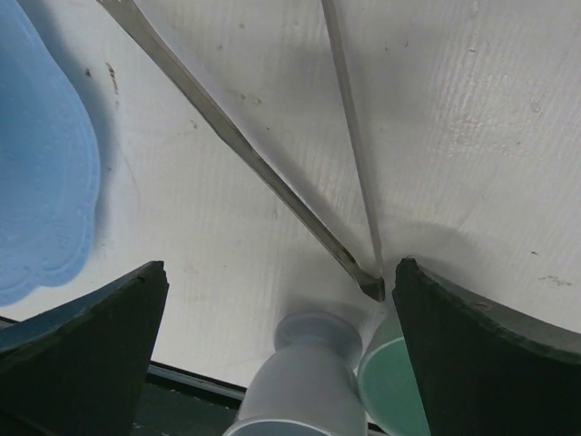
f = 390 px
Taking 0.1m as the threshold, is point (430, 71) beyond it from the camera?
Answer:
yes
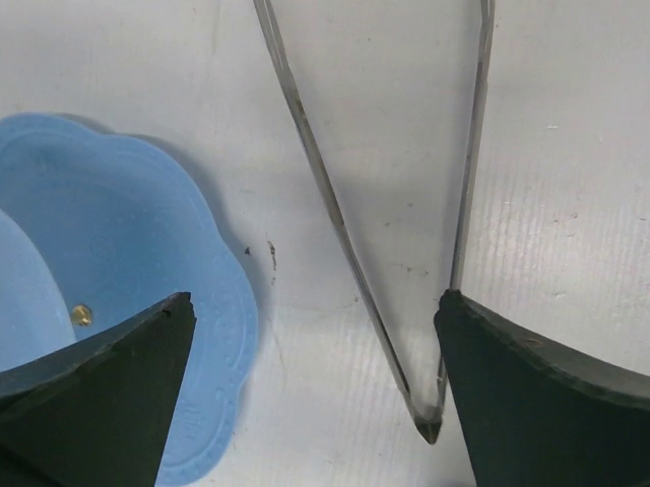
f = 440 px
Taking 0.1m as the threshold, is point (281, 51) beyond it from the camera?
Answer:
yes
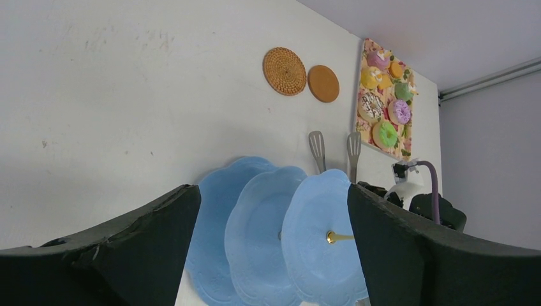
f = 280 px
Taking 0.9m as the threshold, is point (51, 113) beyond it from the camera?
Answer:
no
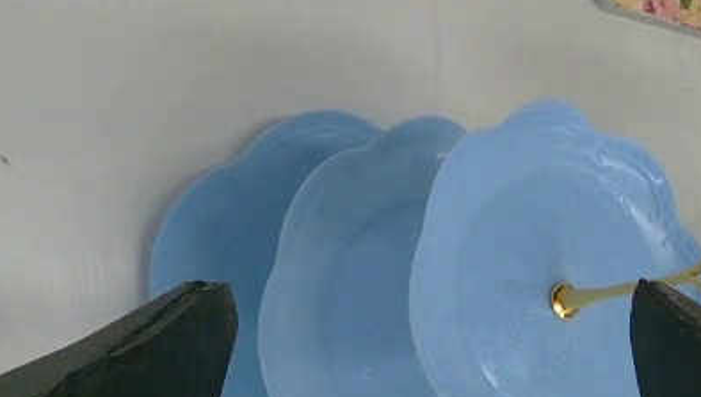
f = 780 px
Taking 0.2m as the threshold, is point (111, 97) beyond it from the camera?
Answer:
yes
